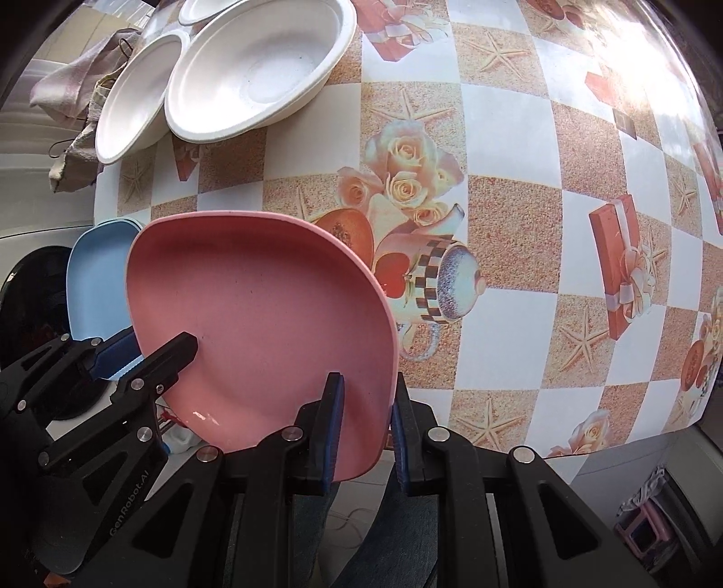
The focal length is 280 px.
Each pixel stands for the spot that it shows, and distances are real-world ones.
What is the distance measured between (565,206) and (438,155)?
0.367 ft

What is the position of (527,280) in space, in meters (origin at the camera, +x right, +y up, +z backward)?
(0.126, 0.022, -0.188)

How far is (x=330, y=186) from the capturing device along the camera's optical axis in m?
0.196

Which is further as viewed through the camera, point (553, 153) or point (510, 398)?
point (510, 398)

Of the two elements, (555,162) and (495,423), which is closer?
(555,162)

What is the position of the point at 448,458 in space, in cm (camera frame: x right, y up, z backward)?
(2.3, -4.1, -6.7)

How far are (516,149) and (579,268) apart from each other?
0.110m

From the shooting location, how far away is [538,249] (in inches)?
7.15

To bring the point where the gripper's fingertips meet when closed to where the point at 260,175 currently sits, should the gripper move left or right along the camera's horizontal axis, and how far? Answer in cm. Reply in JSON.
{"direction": "left", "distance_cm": 8.6}

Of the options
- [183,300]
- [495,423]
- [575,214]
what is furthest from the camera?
[495,423]

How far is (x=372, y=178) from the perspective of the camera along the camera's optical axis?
0.190 meters

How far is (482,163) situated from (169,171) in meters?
0.295

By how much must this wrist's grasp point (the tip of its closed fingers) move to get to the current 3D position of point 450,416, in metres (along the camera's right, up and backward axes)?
(0.075, -0.058, -0.096)

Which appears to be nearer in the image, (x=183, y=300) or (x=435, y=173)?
(x=183, y=300)

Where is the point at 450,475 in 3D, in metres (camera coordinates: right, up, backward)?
(0.022, -0.043, -0.060)

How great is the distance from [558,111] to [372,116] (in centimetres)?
16.3

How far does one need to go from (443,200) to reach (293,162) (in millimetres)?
120

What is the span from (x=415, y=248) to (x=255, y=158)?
0.501 ft

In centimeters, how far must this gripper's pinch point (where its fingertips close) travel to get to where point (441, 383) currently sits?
11.2

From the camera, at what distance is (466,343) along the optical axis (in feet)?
0.682

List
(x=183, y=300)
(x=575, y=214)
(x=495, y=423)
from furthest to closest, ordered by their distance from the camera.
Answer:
(x=495, y=423) > (x=575, y=214) > (x=183, y=300)

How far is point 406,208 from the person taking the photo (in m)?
0.192

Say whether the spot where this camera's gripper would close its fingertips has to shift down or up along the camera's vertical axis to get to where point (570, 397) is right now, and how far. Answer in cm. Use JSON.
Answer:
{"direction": "down", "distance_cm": 4.9}

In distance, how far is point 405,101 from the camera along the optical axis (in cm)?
16.9

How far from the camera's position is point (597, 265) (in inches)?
6.91

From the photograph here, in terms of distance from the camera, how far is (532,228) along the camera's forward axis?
0.179 m

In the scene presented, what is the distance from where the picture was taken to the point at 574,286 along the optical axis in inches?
7.23
